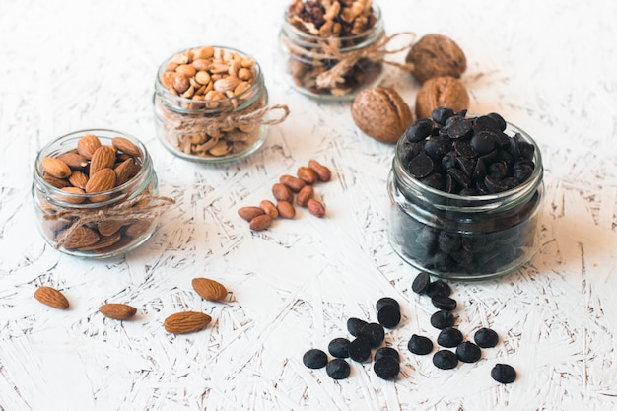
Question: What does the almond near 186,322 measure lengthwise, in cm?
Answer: roughly 2.4 centimetres

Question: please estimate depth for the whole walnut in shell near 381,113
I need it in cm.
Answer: roughly 68.4 centimetres

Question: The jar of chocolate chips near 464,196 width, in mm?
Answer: roughly 83 millimetres

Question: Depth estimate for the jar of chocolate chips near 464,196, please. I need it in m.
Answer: roughly 0.575 metres

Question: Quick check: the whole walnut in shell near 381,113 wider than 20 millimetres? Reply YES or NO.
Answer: YES

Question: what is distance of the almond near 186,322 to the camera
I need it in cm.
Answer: roughly 58.4 centimetres

